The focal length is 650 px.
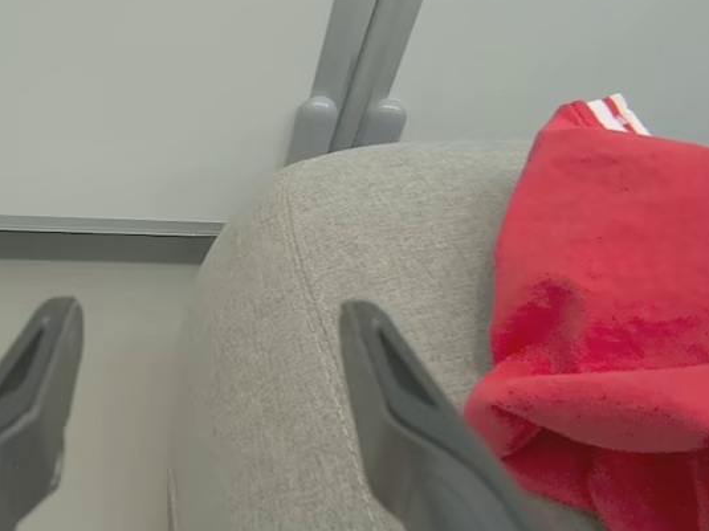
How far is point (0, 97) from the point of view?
52.5 centimetres

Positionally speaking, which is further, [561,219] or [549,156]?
[549,156]

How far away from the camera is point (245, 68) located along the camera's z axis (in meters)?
0.58

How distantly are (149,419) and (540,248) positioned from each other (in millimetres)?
447

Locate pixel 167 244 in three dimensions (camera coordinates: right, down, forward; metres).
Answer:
(-0.222, -0.026, 0.760)

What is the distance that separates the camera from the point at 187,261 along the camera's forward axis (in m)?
0.74

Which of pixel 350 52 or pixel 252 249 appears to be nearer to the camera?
pixel 252 249

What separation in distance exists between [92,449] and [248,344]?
32.3cm

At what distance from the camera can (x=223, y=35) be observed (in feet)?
1.82

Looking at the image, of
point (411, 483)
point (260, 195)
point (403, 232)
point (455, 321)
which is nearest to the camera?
point (411, 483)

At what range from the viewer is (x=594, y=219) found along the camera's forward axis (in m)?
0.23

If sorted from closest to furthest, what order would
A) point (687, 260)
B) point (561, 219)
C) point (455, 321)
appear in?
point (687, 260), point (561, 219), point (455, 321)

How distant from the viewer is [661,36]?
26.88 inches

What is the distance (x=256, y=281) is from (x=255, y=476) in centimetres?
9.5

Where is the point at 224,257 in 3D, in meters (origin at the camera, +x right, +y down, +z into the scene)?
(-0.070, -0.004, 0.354)

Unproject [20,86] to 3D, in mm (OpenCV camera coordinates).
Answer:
(-290, -160, 524)

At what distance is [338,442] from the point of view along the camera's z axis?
242 millimetres

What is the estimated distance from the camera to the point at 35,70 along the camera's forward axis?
1.703 feet

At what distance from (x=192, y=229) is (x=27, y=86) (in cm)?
23.1

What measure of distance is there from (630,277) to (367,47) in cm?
45.7

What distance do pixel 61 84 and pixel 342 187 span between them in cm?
33.9

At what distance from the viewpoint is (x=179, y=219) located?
67.3cm

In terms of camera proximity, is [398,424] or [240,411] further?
[240,411]
